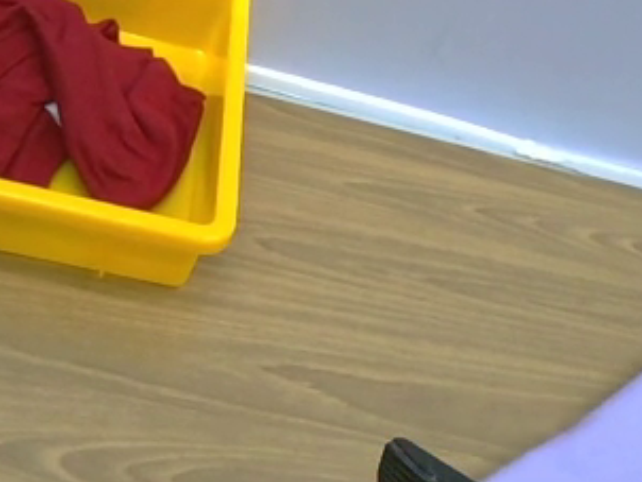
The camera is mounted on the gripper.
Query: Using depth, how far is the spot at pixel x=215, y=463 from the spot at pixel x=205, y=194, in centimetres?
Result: 16 centimetres
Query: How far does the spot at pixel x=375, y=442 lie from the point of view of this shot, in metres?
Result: It's roughly 0.46 metres from the lens.
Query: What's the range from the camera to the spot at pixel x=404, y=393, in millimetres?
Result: It's about 490 millimetres away.
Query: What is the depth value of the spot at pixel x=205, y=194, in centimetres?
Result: Roughly 49 centimetres from the viewpoint.
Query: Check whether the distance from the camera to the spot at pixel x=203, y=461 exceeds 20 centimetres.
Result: Yes.
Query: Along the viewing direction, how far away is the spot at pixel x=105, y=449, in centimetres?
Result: Depth: 40 centimetres.
